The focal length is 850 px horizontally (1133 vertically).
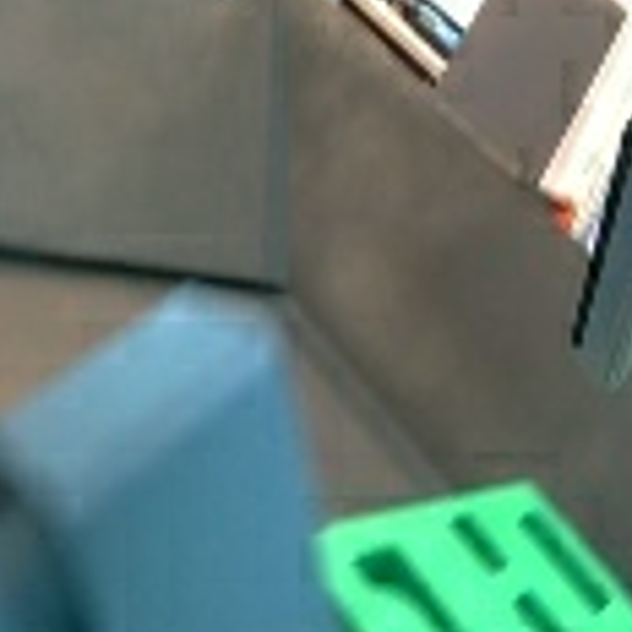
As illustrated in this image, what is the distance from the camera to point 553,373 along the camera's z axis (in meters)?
0.537

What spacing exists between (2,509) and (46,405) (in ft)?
0.048

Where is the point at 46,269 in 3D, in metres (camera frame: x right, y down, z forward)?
(-0.136, -0.018, 0.439)

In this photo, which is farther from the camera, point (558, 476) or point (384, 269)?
point (384, 269)

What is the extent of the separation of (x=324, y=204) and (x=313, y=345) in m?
0.086

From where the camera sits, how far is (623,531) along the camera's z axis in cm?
50.8

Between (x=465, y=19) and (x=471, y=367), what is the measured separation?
5.279ft

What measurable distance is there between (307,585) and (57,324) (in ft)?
0.939

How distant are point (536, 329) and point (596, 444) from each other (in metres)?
0.067

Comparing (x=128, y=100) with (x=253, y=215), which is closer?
(x=128, y=100)

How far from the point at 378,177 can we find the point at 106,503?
0.499m

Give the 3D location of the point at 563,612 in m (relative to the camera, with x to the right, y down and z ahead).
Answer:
(0.116, 0.104, 0.392)

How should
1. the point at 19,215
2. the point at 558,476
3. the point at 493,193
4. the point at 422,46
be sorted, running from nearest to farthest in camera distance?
1. the point at 19,215
2. the point at 558,476
3. the point at 493,193
4. the point at 422,46

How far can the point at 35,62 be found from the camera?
1.460 feet

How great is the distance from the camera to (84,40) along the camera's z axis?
0.476 meters

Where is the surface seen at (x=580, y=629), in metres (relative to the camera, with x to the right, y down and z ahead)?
(0.122, 0.109, 0.389)

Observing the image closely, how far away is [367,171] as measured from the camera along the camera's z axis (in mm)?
614

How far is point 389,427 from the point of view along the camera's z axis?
0.569 m

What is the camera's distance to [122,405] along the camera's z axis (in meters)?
0.141

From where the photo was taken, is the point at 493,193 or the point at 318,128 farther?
the point at 318,128

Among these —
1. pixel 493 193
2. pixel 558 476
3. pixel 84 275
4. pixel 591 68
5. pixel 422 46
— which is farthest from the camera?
pixel 422 46

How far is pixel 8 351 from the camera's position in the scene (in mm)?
372

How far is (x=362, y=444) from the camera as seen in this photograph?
20.63 inches
